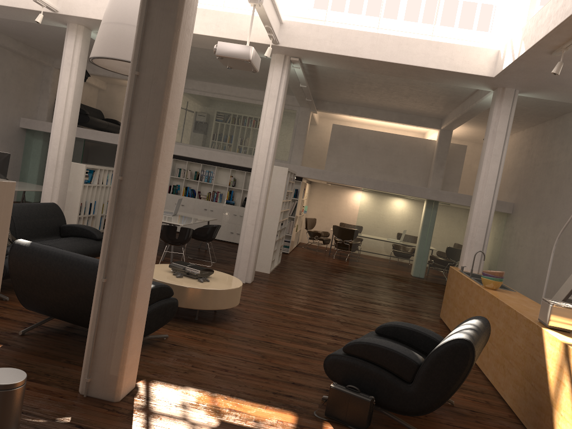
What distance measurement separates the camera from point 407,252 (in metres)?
16.2

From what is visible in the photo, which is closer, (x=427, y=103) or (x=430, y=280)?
(x=427, y=103)

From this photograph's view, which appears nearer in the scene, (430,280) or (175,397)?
(175,397)

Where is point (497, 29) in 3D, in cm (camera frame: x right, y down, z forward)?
(446, -390, 1044)

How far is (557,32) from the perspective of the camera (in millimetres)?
6825

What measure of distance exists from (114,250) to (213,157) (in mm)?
12180

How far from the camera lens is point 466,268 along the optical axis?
10317 millimetres

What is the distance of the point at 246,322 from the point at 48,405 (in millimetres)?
3879

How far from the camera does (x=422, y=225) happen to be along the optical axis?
1612cm

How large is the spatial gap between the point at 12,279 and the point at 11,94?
1346cm

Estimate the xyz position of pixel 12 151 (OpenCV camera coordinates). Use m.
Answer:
(-9.48, -2.20, 17.17)

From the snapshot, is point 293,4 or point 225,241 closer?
point 293,4

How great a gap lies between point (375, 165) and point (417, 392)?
42.7ft

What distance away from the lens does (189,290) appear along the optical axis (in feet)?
23.6

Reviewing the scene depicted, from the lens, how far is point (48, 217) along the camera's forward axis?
9.28 m

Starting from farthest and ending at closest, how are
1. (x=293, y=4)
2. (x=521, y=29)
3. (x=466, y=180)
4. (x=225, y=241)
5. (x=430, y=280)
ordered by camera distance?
(x=466, y=180), (x=225, y=241), (x=430, y=280), (x=293, y=4), (x=521, y=29)

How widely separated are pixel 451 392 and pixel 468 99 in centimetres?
990

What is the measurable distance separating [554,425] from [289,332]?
12.7ft

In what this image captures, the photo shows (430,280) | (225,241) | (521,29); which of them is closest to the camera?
(521,29)

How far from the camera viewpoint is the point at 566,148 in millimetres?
12322

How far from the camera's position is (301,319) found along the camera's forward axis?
8669 mm

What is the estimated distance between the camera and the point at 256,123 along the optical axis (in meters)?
17.3

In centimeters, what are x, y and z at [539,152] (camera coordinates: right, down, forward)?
(719, -175, 1402)
